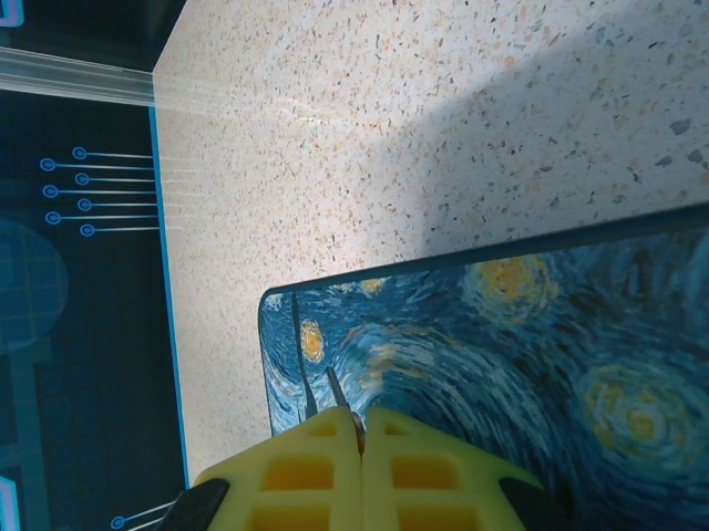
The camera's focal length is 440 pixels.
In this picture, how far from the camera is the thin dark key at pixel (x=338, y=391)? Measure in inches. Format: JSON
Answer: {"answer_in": 4.4}
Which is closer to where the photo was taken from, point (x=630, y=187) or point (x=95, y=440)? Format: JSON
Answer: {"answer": "point (x=630, y=187)"}
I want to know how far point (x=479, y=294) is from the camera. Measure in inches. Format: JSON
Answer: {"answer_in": 3.2}
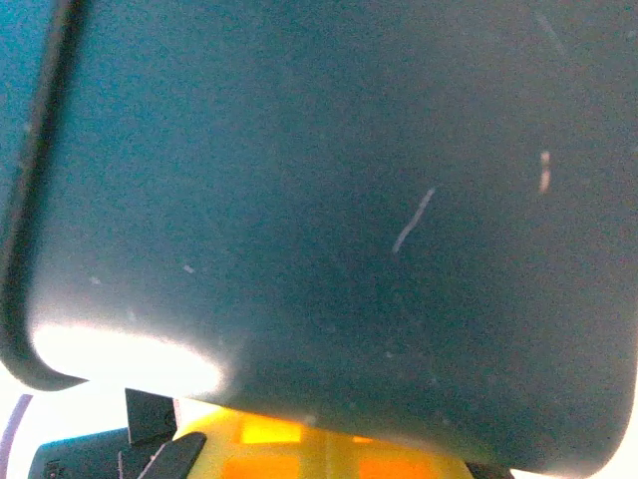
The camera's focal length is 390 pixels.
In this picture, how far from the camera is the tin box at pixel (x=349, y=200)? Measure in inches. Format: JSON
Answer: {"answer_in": 2.7}
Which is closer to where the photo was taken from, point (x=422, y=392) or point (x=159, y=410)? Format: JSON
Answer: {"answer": "point (x=422, y=392)"}
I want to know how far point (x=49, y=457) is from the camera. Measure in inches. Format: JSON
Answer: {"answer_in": 8.1}
